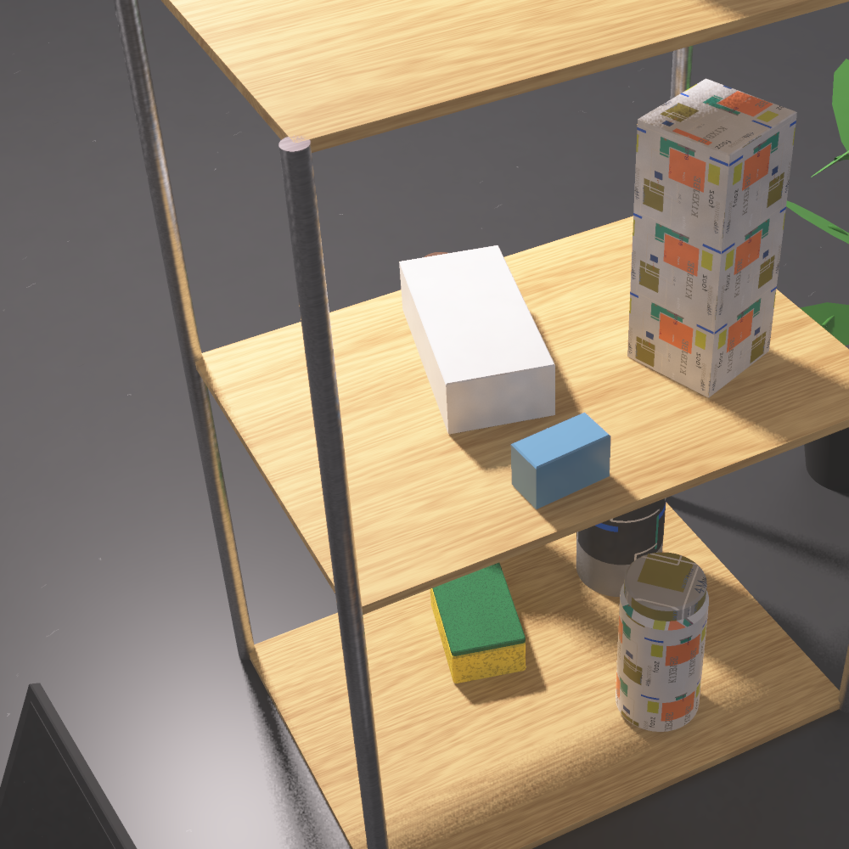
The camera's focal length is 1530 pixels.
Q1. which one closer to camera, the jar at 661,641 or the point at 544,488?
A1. The point at 544,488.

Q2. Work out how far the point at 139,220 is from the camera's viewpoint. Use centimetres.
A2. ~187.9 centimetres.

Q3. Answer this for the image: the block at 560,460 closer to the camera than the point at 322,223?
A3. Yes.

